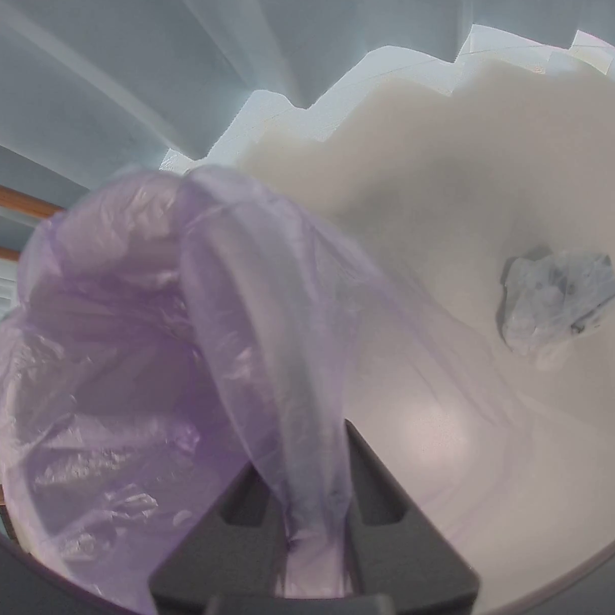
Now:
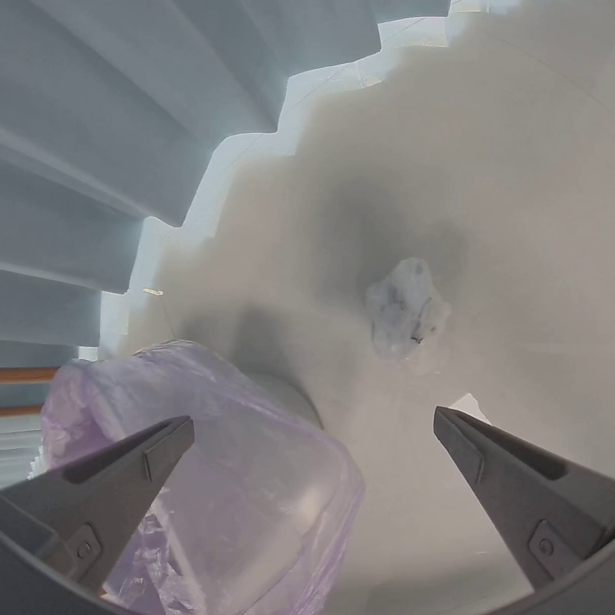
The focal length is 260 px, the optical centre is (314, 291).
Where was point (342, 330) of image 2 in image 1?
[469, 292]
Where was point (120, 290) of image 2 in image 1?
[195, 155]
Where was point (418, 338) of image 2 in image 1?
[580, 328]
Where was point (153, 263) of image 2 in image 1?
[243, 141]
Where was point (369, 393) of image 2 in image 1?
[474, 372]
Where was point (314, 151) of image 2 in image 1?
[484, 102]
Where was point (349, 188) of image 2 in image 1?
[516, 155]
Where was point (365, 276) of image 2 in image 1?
[511, 247]
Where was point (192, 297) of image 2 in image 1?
[286, 192]
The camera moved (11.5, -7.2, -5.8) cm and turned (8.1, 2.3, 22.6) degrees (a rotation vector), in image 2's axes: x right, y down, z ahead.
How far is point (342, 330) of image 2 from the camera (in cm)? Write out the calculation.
Match in image 1: (469, 292)
Lens distortion: too large to triangulate
Depth by eye ~ 31.6 cm
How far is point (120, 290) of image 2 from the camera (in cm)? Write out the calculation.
Match in image 1: (195, 155)
Lens distortion: too large to triangulate
Depth by eye ~ 42.7 cm
